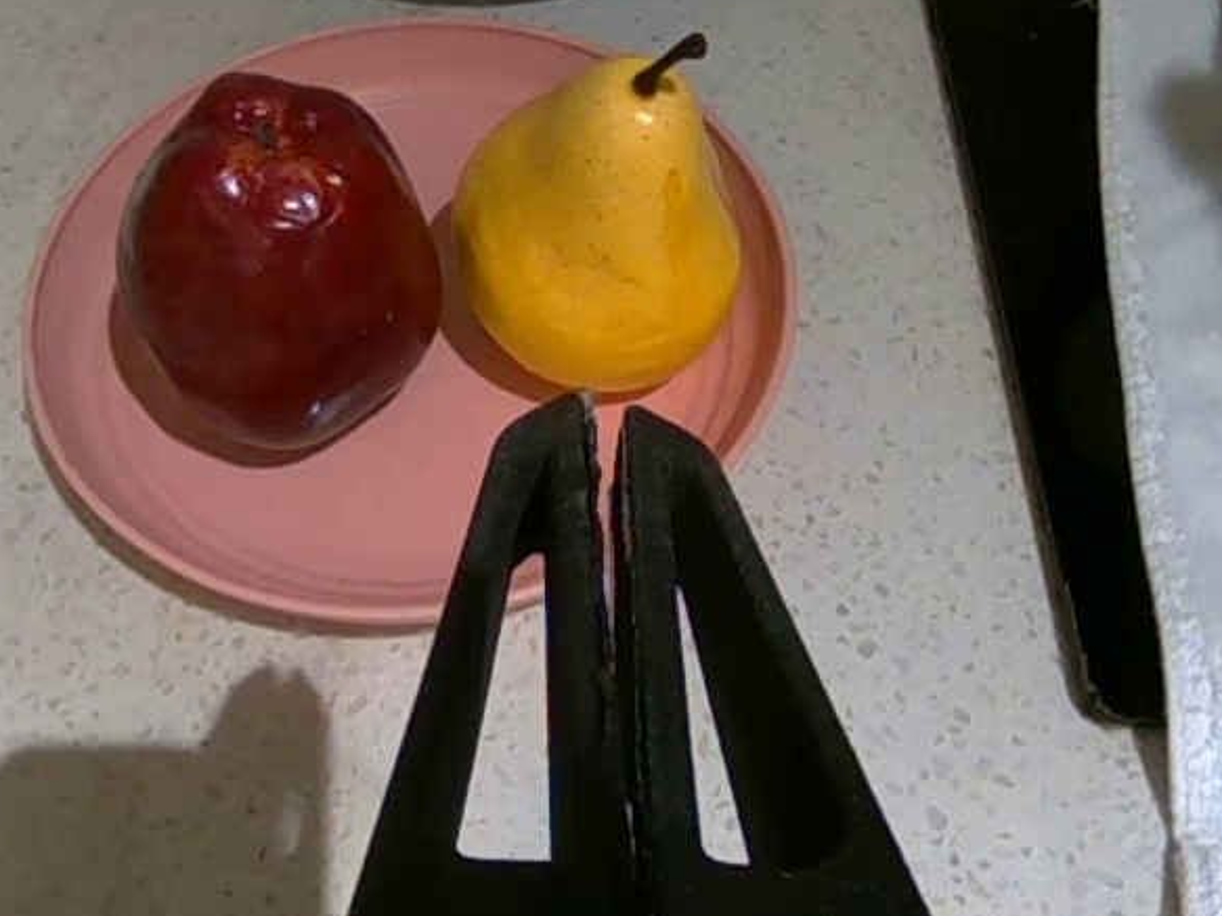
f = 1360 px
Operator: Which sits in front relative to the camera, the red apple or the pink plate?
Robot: the red apple
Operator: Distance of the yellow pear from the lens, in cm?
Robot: 29.3cm
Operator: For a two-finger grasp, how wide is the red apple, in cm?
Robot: 6.7cm
